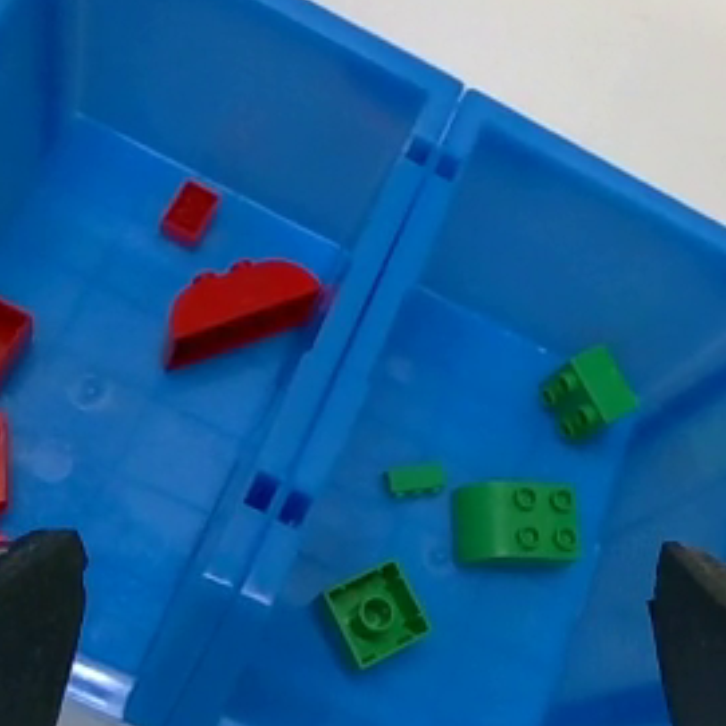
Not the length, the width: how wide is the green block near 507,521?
About 3.2 centimetres.
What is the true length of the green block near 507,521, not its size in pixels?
About 5.0 centimetres.
